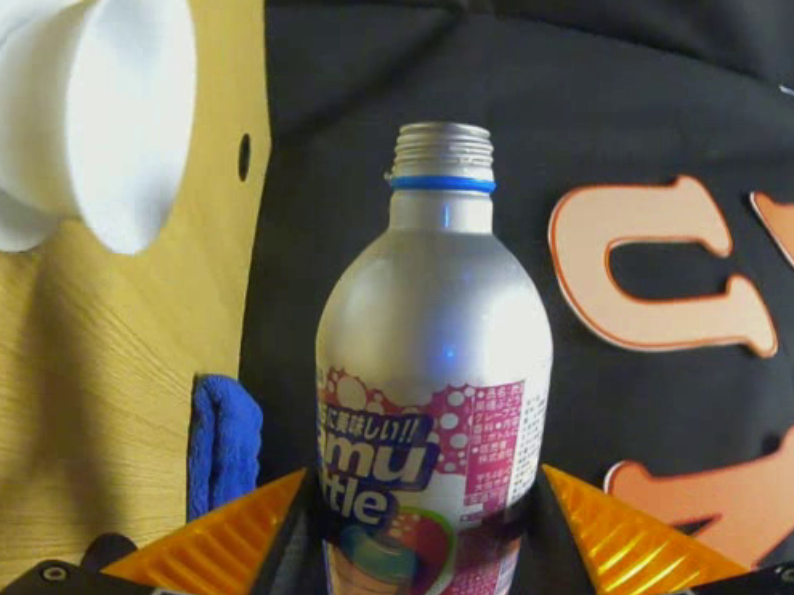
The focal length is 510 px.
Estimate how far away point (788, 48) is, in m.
0.95
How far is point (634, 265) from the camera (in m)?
0.58
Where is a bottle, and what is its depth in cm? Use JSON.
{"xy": [435, 331], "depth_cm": 10.4}
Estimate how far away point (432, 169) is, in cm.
11.5
